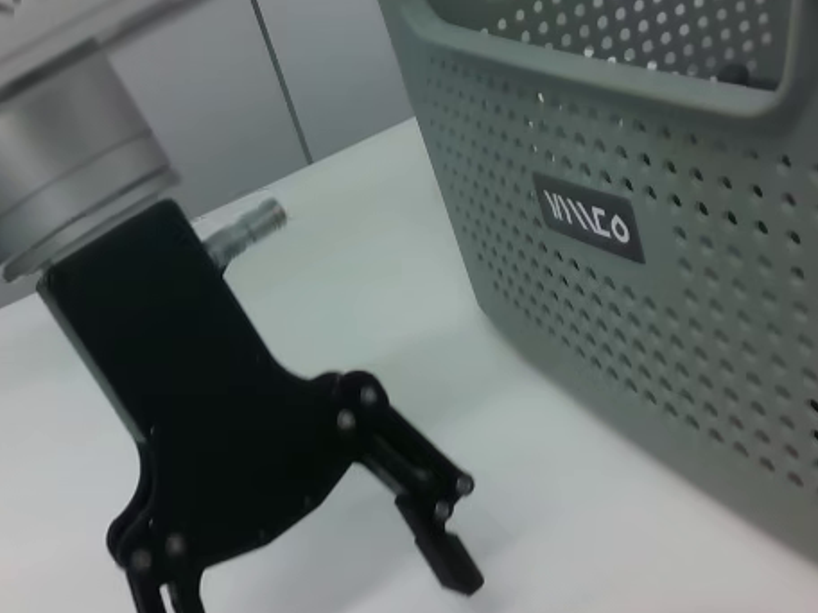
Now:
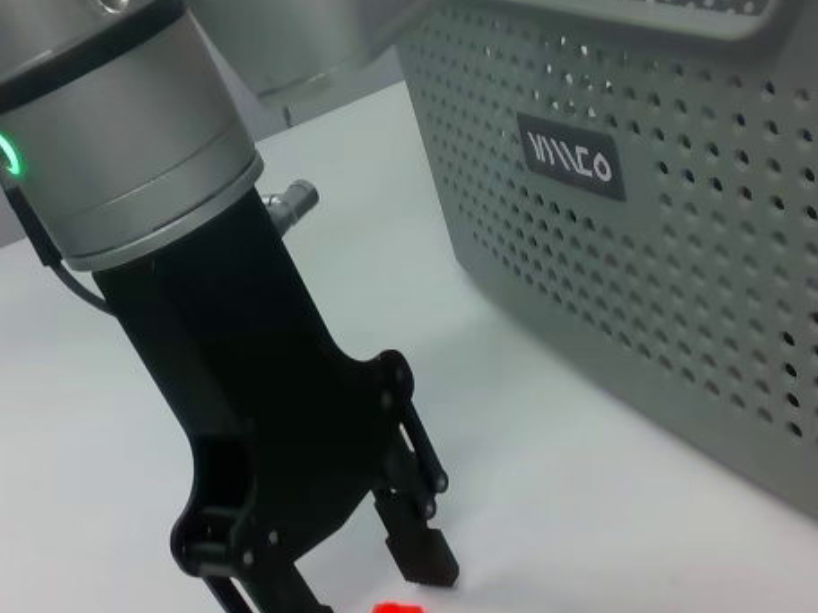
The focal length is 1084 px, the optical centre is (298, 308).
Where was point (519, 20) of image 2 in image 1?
[530, 83]
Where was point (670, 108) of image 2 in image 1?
[685, 175]
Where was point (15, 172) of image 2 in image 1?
moved
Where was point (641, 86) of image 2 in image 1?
[655, 153]
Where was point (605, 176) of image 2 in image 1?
[623, 238]
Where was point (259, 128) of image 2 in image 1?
[278, 164]
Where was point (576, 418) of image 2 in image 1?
[604, 473]
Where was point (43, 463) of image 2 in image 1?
[71, 524]
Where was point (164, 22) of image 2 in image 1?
moved
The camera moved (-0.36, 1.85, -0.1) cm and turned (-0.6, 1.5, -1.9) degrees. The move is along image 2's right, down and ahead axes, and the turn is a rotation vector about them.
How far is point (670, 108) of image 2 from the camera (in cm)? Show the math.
Match in image 1: (685, 175)
Lens distortion: small
With the camera's turn undone = (685, 175) rotated by (0.6, -1.5, 1.9) degrees = (658, 177)
Parallax in y = 177 - 108 = 69 px
Pixels from centre = 177 - 308 = -131 px
Depth = (focal length * move down - pixels from centre * move ahead) / parallax = (1084 * 1.85 - (-131) * (-0.1)) / 69 = (2005.4 - 13.1) / 69 = 1992.3 / 69 = 28.9 cm
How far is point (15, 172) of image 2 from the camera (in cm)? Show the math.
Match in image 1: it moved, so can't triangulate
Depth by eye: about 24.9 cm
